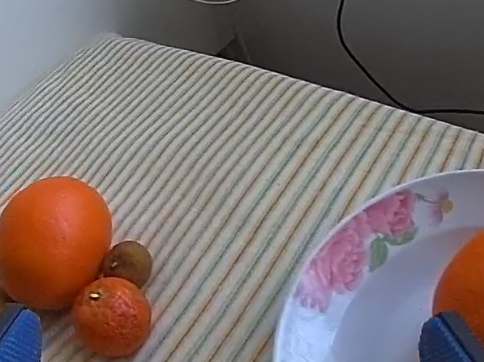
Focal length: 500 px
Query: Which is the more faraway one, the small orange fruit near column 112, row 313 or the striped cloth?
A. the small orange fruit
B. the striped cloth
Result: B
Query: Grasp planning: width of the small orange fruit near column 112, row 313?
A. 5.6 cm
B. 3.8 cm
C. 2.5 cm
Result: B
